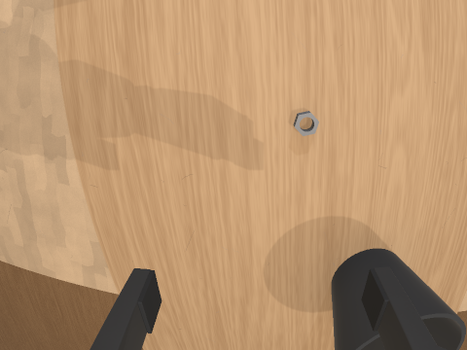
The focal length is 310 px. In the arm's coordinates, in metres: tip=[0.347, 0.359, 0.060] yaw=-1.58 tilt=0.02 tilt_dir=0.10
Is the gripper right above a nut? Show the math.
Nut: pixel (310, 128)
Going straight down, the gripper lands at: (259, 188)
Gap right in the picture ≈ 0.031 m
Gap up in the picture ≈ 0.039 m
Picture right, in the arm's axes = (cos(yaw), sin(yaw)) = (cos(-1.58), sin(-1.58)) = (-0.009, -1.000)
Picture up, in the arm's axes = (-sin(yaw), cos(yaw)) = (1.000, -0.009)
Move = gap right × picture right + gap up × picture up = 0.031 × (-0.009, -1.000) + 0.039 × (1.000, -0.009) = (0.039, -0.031) m
Goal = tip + move = (0.347, 0.359) + (0.039, -0.031) = (0.386, 0.328) m
Length of the move = √(0.039² + (-0.031)²) = 0.050 m
Lined up (within 0.02 m)? 0.050 ≥ 0.02, so no
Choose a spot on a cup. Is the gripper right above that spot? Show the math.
Cup: pixel (354, 314)
Going straight down, the gripper lands at: (259, 188)
Gap right in the picture ≈ 0.056 m
Gap up in the picture ≈ -0.056 m
Picture right, in the arm's axes = (cos(yaw), sin(yaw)) = (cos(-1.58), sin(-1.58)) = (-0.009, -1.000)
Picture up, in the arm's axes = (-sin(yaw), cos(yaw)) = (1.000, -0.009)
Move = gap right × picture right + gap up × picture up = 0.056 × (-0.009, -1.000) + (-0.056) × (1.000, -0.009) = (-0.057, -0.055) m
Goal = tip + move = (0.347, 0.359) + (-0.057, -0.055) = (0.290, 0.304) m
Length of the move = √((-0.057)² + (-0.055)²) = 0.079 m
Lined up (within 0.02 m)? 0.079 ≥ 0.02, so no
